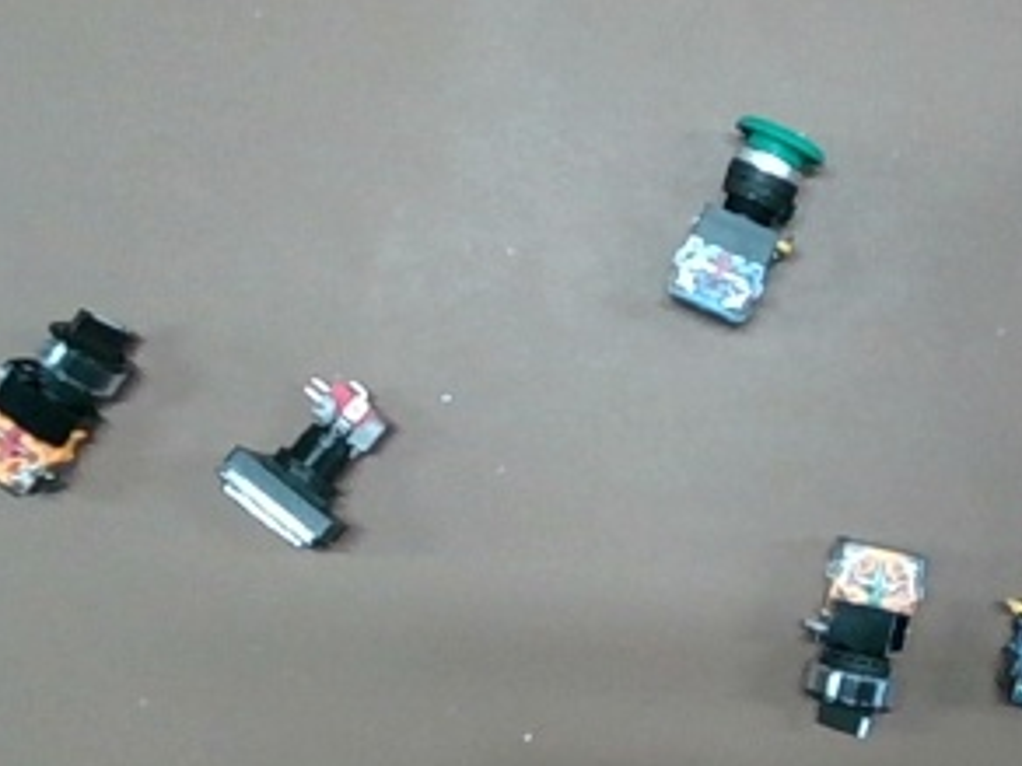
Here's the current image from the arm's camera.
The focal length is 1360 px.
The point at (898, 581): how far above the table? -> It's 2.2 cm up.
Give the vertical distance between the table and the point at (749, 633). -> Its height is 0.0 cm.
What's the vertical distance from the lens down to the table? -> The camera is at 56.3 cm.
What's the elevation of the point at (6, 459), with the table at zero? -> Its height is 2.4 cm.
